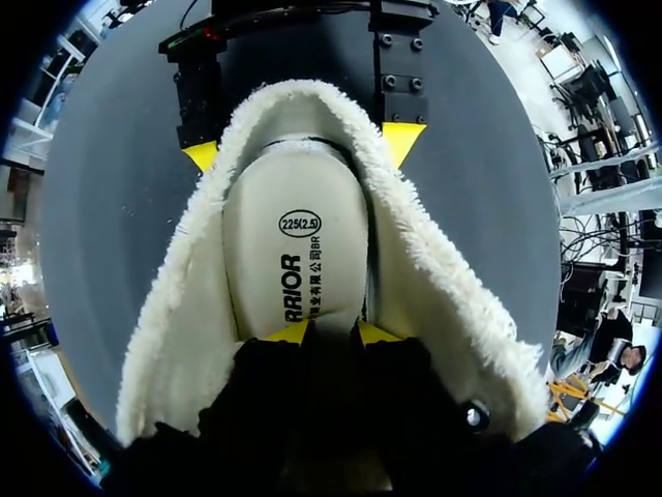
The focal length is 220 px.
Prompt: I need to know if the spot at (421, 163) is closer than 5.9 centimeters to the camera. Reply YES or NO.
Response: NO

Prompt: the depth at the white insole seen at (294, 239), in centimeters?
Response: Maybe 9 centimeters.

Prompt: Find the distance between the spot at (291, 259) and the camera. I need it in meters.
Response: I'd estimate 0.09 meters.

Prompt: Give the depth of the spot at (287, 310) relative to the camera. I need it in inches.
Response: Roughly 4 inches from the viewpoint.

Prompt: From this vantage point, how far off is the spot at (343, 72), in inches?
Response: 5 inches from the camera.

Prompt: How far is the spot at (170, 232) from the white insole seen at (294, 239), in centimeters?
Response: About 9 centimeters apart.

